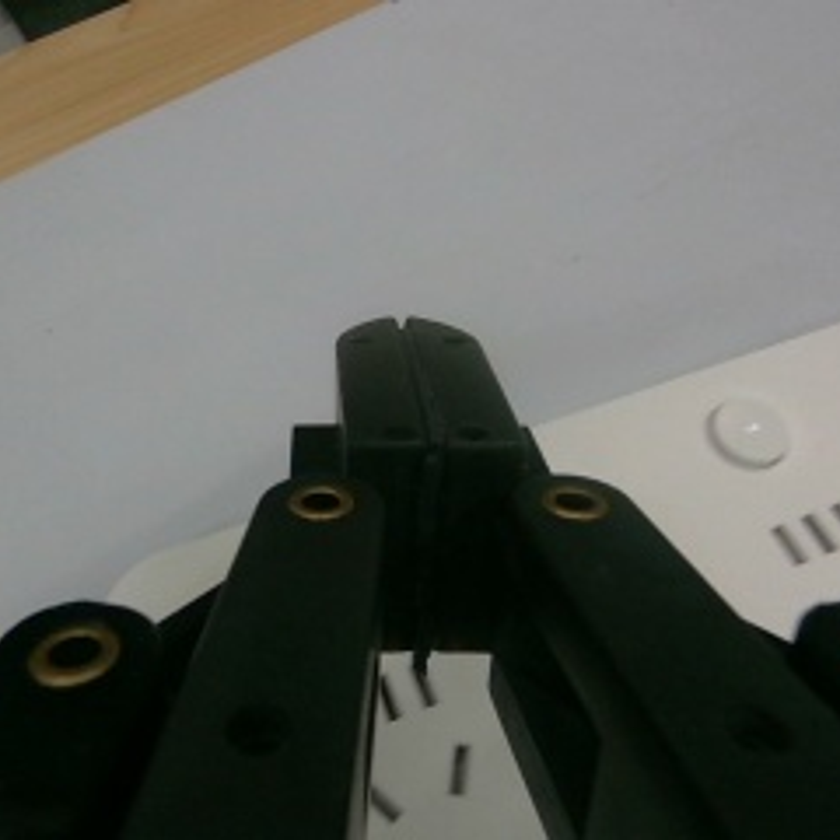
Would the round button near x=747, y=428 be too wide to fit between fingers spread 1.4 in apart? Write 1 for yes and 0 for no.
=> 0
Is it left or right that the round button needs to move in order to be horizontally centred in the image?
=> left
